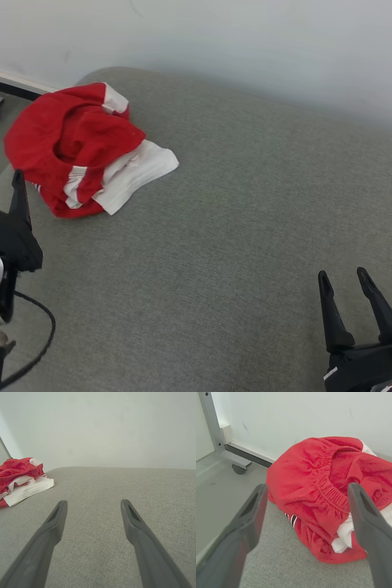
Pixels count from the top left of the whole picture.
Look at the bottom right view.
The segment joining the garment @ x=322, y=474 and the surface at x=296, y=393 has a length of 19.9 inches.
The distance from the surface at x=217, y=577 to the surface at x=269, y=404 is 29.3 inches.
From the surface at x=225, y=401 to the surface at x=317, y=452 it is 28.2 inches.
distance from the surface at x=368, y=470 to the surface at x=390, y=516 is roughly 3.3 inches
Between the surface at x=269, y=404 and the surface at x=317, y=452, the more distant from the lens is the surface at x=269, y=404.
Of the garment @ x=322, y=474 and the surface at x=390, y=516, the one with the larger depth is the surface at x=390, y=516.
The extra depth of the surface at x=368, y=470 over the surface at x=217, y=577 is 7.8 inches.
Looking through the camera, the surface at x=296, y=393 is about 25.3 inches away.
